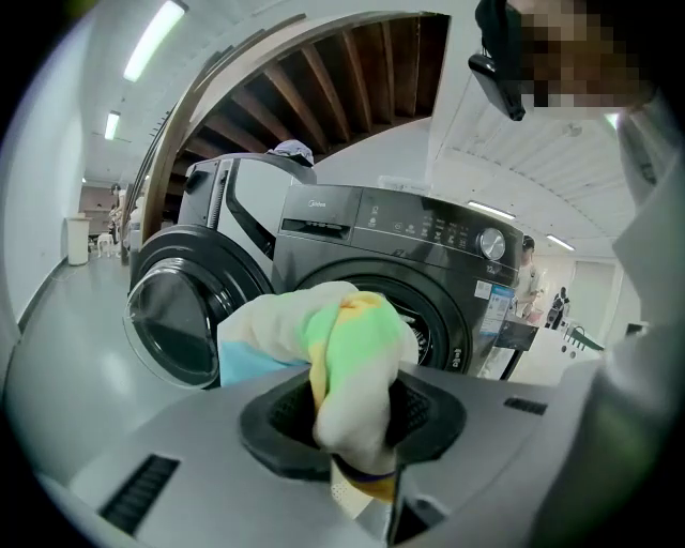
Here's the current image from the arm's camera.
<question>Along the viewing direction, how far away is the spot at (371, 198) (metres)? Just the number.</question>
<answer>0.317</answer>
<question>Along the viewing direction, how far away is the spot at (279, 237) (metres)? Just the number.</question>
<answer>0.399</answer>
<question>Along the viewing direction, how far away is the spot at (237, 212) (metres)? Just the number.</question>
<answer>0.549</answer>
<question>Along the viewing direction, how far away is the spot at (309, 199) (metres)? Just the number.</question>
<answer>0.365</answer>
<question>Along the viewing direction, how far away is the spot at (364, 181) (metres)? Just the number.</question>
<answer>1.612</answer>
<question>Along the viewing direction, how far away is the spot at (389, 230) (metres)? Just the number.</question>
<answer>0.312</answer>
